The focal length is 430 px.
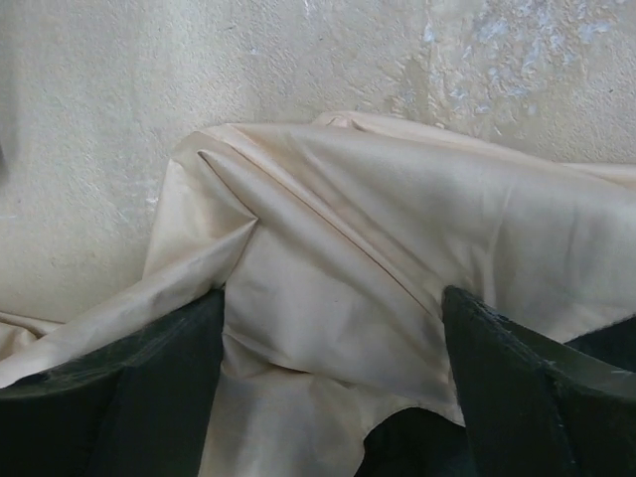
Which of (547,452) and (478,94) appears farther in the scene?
(478,94)

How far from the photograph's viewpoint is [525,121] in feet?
0.45

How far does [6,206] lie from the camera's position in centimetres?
14.5

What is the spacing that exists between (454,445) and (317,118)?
12.0cm

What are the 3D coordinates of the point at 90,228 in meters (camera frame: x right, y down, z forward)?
(-0.075, -0.003, 0.147)

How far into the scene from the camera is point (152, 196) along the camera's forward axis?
144mm

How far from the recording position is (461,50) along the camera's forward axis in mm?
129

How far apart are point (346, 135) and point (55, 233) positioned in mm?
102

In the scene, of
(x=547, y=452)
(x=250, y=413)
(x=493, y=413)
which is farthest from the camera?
(x=250, y=413)

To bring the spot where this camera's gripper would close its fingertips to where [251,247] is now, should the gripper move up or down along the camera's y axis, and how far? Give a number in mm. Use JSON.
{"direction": "up", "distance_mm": 25}

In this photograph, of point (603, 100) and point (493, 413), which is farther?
point (603, 100)

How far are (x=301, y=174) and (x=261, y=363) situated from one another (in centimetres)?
6.5

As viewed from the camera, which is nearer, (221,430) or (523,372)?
(523,372)

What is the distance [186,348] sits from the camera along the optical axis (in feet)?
0.35

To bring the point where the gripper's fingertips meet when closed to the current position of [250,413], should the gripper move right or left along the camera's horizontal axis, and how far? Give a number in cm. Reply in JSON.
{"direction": "left", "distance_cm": 2.9}

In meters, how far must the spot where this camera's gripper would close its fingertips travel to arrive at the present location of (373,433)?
0.04

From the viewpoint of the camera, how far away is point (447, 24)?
127mm

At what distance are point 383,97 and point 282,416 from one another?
11.0cm

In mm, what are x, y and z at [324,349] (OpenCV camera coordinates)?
(2, 36, 140)

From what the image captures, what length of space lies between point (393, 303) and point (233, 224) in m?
0.06

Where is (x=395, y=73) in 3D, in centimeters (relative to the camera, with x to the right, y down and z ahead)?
(2.4, -5.1, 13.2)

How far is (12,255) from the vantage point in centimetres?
15.0

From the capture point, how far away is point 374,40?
0.13 meters

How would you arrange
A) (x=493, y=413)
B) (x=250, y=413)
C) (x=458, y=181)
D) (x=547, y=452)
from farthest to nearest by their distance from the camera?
(x=250, y=413) → (x=458, y=181) → (x=493, y=413) → (x=547, y=452)

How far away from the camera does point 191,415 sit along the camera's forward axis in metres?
0.11

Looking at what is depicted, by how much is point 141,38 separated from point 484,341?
0.421 ft

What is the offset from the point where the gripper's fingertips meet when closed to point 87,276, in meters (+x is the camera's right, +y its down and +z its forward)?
(-0.085, -0.015, 0.005)
